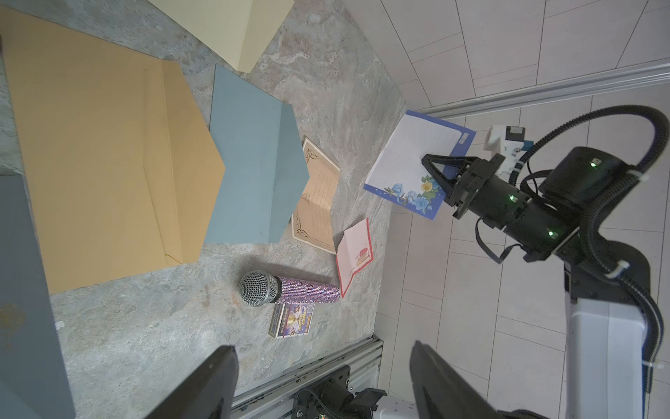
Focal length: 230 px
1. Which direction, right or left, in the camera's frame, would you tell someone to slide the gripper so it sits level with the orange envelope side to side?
Left.
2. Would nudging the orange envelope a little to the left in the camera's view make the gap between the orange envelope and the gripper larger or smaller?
Larger.
